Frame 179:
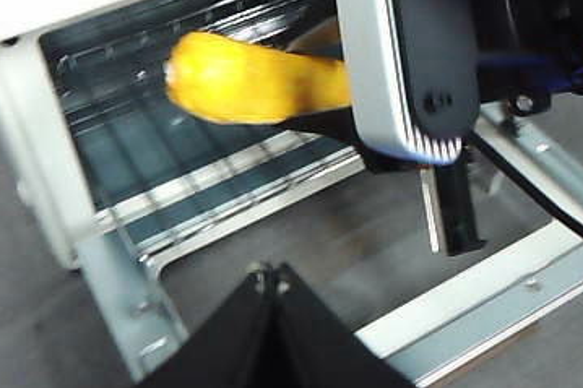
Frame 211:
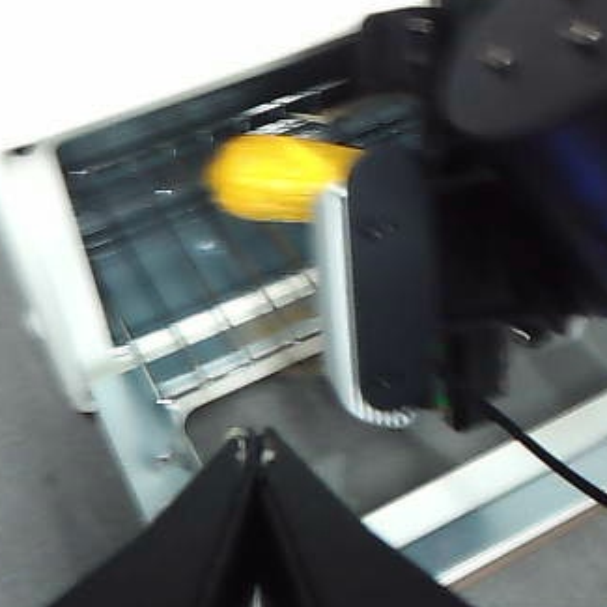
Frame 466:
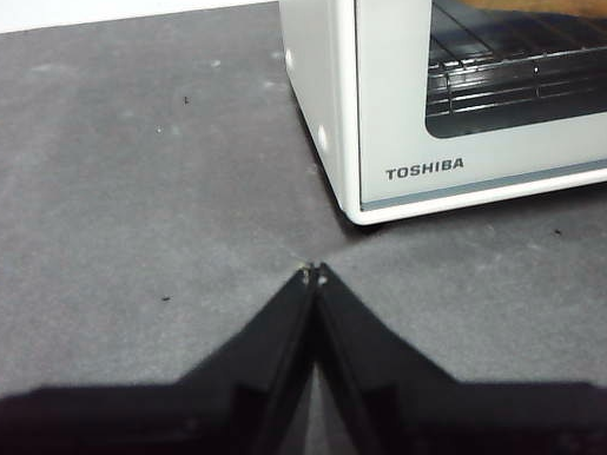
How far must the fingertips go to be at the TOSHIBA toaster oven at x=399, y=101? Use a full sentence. The separation between the fingertips and the TOSHIBA toaster oven at x=399, y=101 measures 5.5 inches.
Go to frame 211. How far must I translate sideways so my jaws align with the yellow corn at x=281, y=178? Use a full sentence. Compared with the fingertips, the yellow corn at x=281, y=178 sits off to the side by 0.4 inches to the right.
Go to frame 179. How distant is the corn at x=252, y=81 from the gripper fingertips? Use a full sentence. The corn at x=252, y=81 is located 6.4 inches from the end effector's fingertips.
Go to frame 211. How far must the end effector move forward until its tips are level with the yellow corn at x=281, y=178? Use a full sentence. Ignoring sideways offset, the yellow corn at x=281, y=178 is ahead of the fingertips along the approach axis by 11.2 inches.
